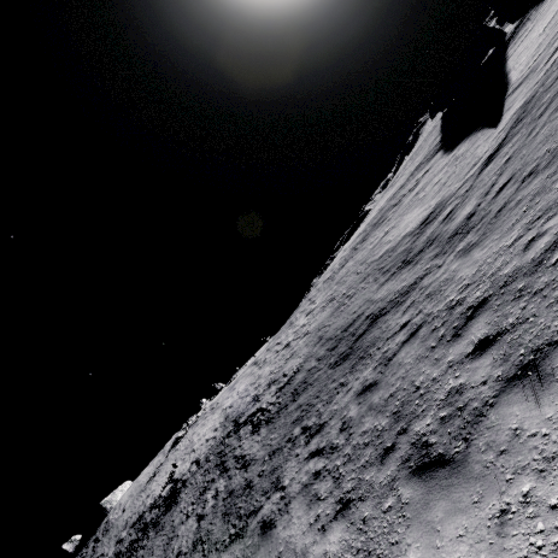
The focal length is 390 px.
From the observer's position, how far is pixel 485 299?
6712mm

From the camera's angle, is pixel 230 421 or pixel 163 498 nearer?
pixel 230 421

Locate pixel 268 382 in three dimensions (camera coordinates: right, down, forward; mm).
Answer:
(-680, 5966, 21803)

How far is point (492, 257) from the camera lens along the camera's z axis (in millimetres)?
7679

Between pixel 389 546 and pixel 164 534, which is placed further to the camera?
pixel 164 534

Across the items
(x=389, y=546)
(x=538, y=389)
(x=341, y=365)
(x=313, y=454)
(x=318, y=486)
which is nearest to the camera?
(x=538, y=389)

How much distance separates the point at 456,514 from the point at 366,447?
124 inches

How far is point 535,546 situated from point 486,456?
126cm

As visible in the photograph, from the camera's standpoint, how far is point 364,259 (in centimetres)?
2274

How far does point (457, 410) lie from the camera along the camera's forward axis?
5436 millimetres

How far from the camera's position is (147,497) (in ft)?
109

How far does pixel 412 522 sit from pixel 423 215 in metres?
14.4

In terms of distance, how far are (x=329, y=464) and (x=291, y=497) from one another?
156 centimetres

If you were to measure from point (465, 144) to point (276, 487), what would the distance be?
1688 cm

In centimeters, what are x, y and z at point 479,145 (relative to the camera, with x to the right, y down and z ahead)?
(789, -529, 1650)

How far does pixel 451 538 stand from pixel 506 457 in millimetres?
1015

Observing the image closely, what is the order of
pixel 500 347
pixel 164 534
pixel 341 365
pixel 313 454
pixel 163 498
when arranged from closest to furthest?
pixel 500 347
pixel 313 454
pixel 341 365
pixel 164 534
pixel 163 498

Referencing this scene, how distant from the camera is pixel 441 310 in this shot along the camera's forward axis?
821 cm

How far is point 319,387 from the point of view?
1339cm

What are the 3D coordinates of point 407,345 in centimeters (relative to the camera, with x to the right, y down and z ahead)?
(278, 147, 863)

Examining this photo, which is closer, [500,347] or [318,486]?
[500,347]

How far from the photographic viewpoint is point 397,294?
41.6 ft

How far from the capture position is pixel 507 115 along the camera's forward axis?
50.0ft
